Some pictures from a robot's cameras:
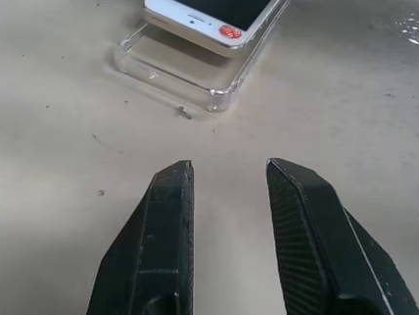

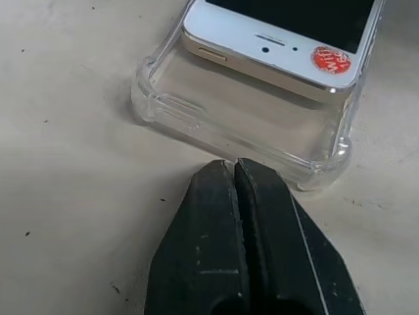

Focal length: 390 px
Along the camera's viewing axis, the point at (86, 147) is 10 cm out.
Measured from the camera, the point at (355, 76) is 11 cm away.
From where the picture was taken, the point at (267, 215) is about 7 cm away.
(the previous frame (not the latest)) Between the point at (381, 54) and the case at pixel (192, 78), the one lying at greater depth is the point at (381, 54).
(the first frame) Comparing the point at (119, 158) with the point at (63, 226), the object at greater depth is the point at (119, 158).
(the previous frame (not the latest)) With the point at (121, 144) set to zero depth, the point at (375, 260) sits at -8 cm.
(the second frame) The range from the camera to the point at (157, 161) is 10 cm.
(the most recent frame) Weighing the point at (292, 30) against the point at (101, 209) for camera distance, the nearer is the point at (101, 209).
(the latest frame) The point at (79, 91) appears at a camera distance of 11 cm.
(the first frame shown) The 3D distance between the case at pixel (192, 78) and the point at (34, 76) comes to 7 cm.
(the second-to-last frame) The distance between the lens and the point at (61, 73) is 17 cm.
